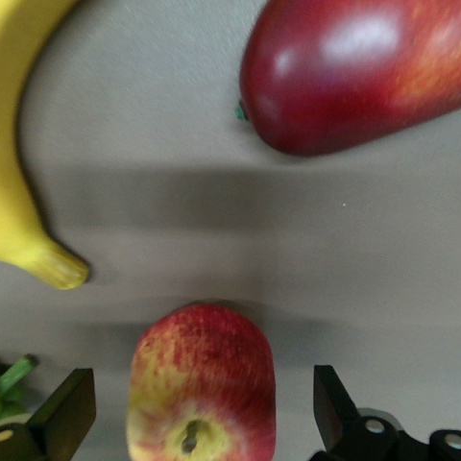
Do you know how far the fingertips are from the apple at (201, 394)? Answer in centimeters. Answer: 2.3 cm
